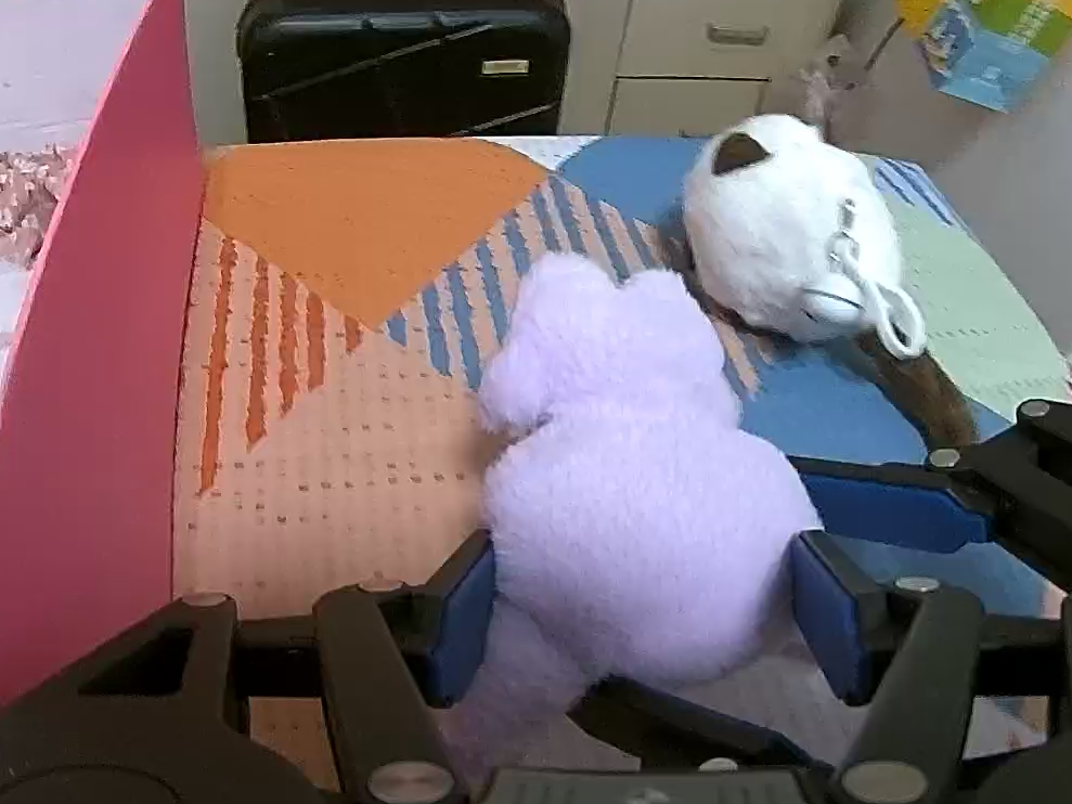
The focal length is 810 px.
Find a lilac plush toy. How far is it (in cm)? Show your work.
Position in the image: (634, 472)
Edges: (483, 510), (789, 542)
Apparent size = sqrt((789 - 483)**2 + (542 - 510)**2) = 308 px
Actual size ~ 5.7 cm
Depth = focal length * actual size / apparent size = 810 * 5.7 / 308 = 15.0 cm
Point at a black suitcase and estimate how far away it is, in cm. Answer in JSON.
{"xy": [407, 61], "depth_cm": 74.4}
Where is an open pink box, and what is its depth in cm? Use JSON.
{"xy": [92, 299], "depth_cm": 13.9}
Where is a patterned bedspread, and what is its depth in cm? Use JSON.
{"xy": [331, 451], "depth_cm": 22.5}
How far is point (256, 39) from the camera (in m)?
0.686
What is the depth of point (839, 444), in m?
0.268
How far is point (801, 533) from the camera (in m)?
0.146
